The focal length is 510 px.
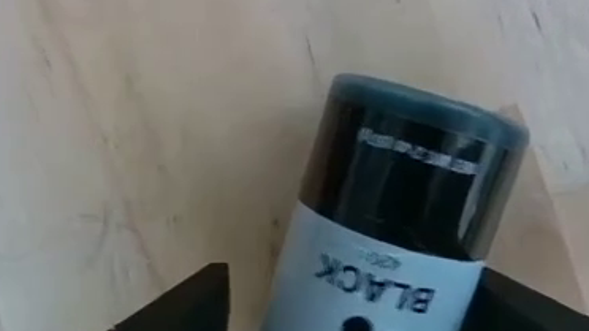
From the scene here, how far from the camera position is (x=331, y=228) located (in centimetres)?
8.0

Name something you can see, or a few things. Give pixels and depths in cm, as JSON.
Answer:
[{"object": "bottle", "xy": [372, 293], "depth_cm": 7.7}]

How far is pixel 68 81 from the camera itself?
12.4 centimetres

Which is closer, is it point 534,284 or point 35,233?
point 534,284

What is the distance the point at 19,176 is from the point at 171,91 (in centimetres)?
4.6

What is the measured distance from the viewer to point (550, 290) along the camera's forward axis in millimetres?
108

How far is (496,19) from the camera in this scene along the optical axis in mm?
105

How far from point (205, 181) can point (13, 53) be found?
56mm

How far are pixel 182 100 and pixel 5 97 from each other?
46mm

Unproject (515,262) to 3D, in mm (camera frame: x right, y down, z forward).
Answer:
(47, 21, 109)

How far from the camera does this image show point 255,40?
115 millimetres

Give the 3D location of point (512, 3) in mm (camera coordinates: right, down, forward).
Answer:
(44, -32, 105)

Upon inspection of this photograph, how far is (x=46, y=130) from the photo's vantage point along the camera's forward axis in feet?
0.41

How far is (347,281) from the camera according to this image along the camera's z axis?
0.08 meters

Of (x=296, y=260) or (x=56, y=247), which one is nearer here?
(x=296, y=260)

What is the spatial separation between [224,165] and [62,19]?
51 millimetres

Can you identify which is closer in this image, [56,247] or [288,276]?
[288,276]

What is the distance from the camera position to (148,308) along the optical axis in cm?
8.2
